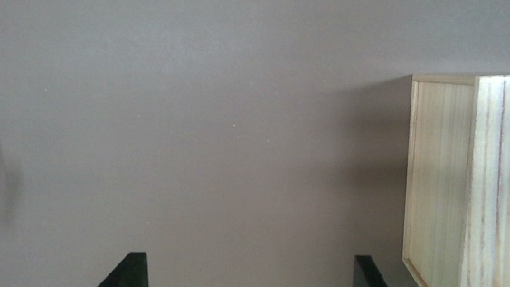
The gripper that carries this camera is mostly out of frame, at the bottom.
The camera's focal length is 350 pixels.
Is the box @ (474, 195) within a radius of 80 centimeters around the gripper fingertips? yep
